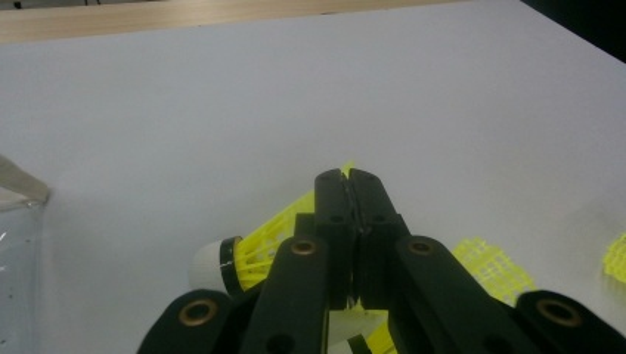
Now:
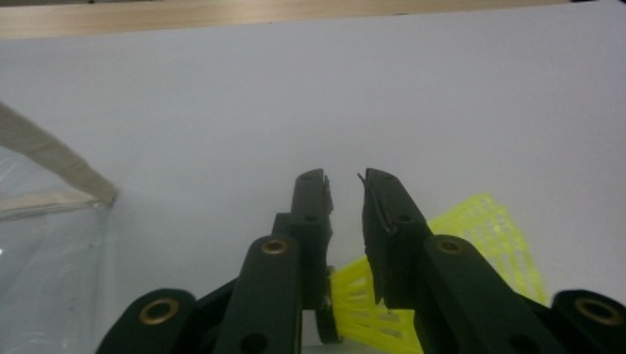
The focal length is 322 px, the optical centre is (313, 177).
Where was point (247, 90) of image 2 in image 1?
[179, 89]
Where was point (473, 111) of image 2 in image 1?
[387, 99]
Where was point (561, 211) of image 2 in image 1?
[456, 180]
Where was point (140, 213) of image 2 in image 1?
[77, 208]
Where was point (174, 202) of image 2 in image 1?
[110, 196]
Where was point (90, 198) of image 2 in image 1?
[23, 197]
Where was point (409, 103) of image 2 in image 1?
[331, 95]
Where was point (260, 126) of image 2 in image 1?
[192, 122]
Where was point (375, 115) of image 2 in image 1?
[300, 107]
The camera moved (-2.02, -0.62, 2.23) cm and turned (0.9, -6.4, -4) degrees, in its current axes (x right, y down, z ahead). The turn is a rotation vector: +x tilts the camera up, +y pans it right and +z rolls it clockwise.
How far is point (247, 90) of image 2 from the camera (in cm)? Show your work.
Same point in image 1: (179, 89)
Lens distortion: small
Corrected for the turn = (179, 89) rotated by (-0.9, 6.4, 4) degrees = (226, 90)
Shift in x = 226 - 247 = -21 px
Pixels from centre = 226 - 313 = -87 px
Depth = (focal length * move right - pixels from centre * move ahead) / shift = (322 * (-2.02) - (-87) * 2.23) / (-21) = (-650.44 - (-194.01)) / (-21) = -456.43 / (-21) = 21.7 cm
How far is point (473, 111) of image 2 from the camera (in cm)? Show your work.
Same point in image 1: (387, 99)
Lens distortion: small
Corrected for the turn = (387, 99) rotated by (-0.9, 6.4, 4) degrees = (431, 109)
Shift in x = 431 - 473 = -42 px
Pixels from centre = 431 - 313 = 118 px
Depth = (focal length * move right - pixels from centre * move ahead) / shift = (322 * (-2.02) - 118 * 2.23) / (-42) = (-650.44 - 263.14) / (-42) = -913.58 / (-42) = 21.8 cm
